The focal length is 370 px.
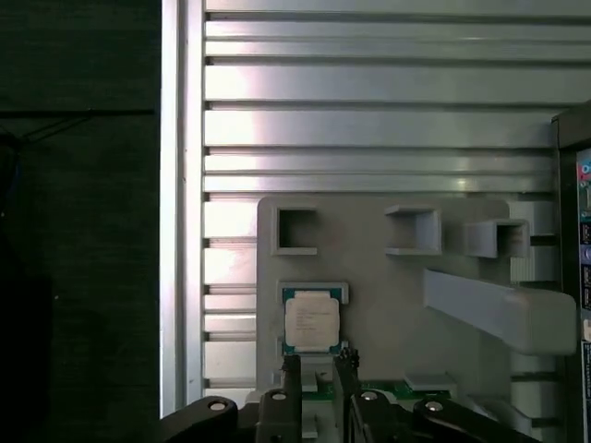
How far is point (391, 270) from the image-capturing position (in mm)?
310

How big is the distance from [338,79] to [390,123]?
5.9 centimetres

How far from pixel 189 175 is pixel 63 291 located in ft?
3.502

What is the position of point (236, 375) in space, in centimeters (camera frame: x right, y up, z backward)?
(-4.9, -12.7, -31.1)

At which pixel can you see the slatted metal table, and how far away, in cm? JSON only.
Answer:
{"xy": [369, 102], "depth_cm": 32.0}

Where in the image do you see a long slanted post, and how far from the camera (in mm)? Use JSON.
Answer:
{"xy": [499, 309], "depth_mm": 194}

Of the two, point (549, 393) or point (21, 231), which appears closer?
point (549, 393)

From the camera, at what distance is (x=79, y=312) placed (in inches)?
44.67

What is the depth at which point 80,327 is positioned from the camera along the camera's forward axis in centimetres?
113.3

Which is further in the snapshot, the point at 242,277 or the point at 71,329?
the point at 71,329

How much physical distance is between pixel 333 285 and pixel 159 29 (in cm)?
120.3

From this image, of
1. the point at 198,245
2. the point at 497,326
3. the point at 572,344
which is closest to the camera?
the point at 572,344

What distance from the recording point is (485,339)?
311 mm

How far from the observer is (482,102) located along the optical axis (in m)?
0.322

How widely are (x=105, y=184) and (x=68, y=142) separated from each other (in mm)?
182

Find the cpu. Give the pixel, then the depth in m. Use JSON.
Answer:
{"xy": [311, 321], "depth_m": 0.292}

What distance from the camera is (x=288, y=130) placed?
31.8 cm

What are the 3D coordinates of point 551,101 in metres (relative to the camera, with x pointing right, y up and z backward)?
(0.229, 0.111, -0.322)

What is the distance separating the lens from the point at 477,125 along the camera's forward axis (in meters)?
0.321

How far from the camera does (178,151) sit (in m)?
0.315
